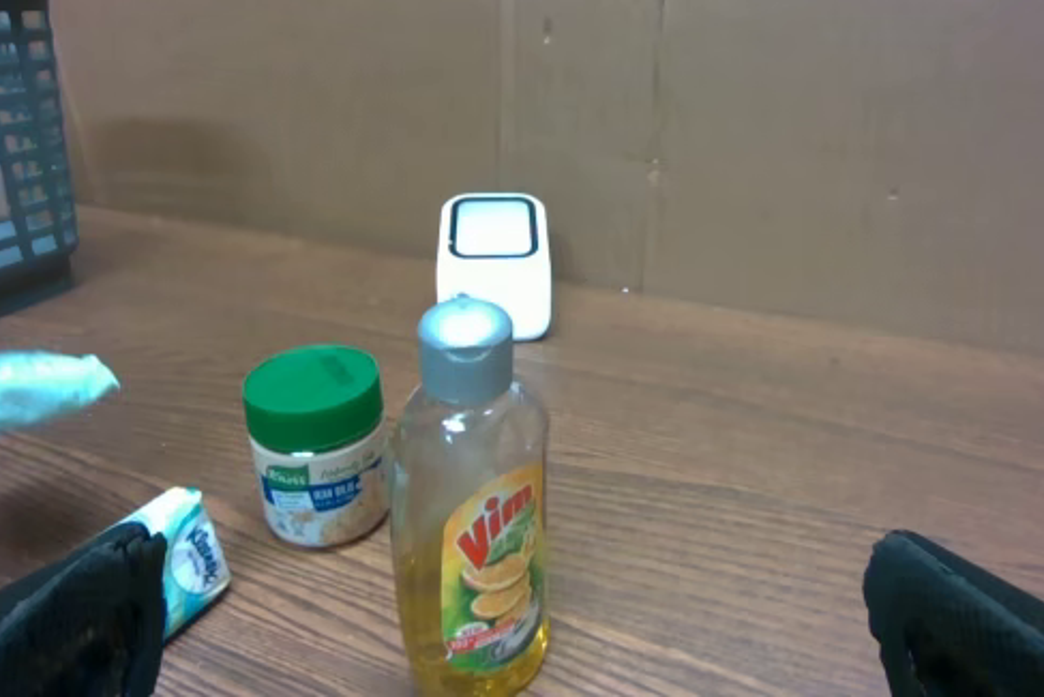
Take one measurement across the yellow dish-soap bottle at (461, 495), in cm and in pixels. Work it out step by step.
Physical size ≈ 5.3 cm
Opposite edges: (391, 495), (543, 495)
Apparent size = 543 − 391 = 152 px
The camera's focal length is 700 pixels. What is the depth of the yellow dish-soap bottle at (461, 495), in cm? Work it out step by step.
Distance from the camera = focal length × physical size / apparent size = 700 × 5.3 / 152 = 24.4 cm
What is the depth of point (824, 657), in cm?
29.7
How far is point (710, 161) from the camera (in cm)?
58.6
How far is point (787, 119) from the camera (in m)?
0.548
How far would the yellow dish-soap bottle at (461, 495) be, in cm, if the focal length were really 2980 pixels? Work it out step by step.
Distance from the camera = focal length × physical size / apparent size = 2980 × 5.3 / 152 = 103.9 cm
